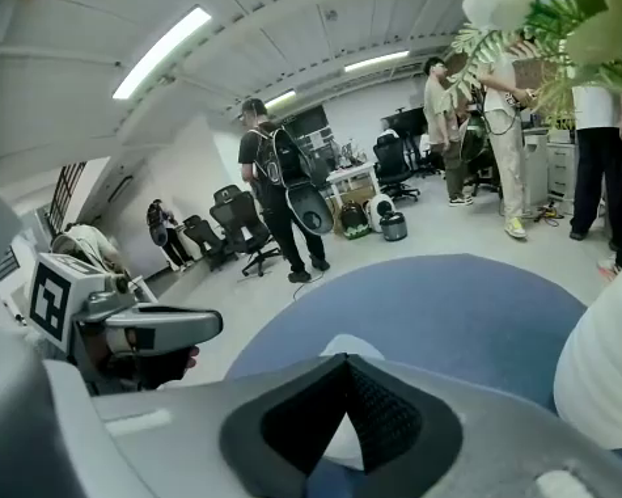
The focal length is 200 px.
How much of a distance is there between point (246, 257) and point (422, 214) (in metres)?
2.897

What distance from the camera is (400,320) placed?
23.0 cm

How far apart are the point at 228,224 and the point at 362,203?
5.287 feet

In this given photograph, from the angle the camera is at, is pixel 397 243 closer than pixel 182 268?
Yes

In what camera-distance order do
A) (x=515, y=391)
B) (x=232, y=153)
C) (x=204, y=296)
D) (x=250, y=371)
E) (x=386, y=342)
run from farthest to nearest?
(x=232, y=153)
(x=204, y=296)
(x=250, y=371)
(x=386, y=342)
(x=515, y=391)

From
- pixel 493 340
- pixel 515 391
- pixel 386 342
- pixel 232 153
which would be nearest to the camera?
pixel 515 391

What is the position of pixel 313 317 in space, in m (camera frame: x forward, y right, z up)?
(0.320, 0.002, -0.114)

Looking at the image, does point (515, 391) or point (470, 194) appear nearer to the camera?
point (515, 391)

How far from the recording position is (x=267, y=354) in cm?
28.2

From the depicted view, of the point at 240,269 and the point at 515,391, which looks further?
the point at 240,269

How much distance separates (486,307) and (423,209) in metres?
2.557

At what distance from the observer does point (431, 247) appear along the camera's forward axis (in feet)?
4.881

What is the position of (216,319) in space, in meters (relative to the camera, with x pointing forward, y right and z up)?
(0.174, -0.089, -0.063)

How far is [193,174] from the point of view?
363.8 cm

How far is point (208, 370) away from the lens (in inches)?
50.56

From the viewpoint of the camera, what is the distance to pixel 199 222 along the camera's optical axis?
328.4cm

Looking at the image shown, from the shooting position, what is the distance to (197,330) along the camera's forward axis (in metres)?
0.161

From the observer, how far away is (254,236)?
2423mm

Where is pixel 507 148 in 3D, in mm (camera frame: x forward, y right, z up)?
(1058, 1549, 876)

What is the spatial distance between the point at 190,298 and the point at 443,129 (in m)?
4.022

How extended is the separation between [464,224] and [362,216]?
3.655 ft

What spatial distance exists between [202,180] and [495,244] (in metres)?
4.503

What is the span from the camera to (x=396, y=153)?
9.398ft
